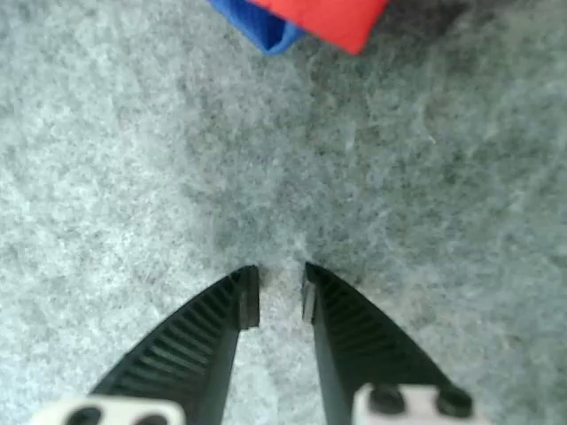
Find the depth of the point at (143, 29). Maybe 12.0 centimetres.
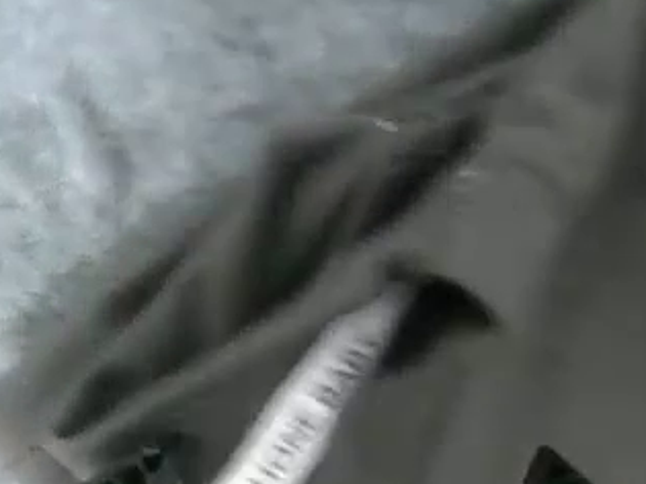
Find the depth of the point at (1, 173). Maybe 14.1 centimetres.
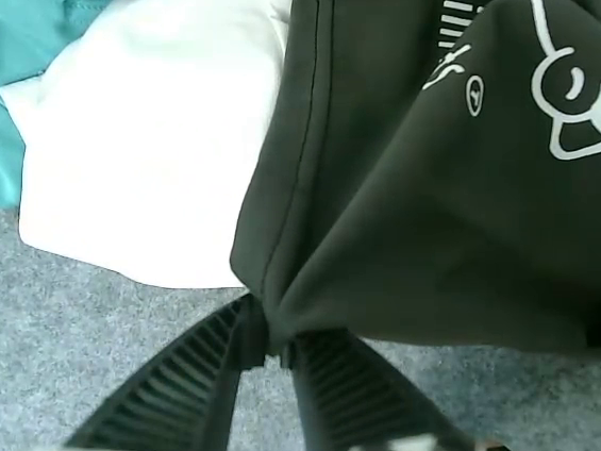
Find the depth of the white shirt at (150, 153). Maybe 16.5 centimetres.
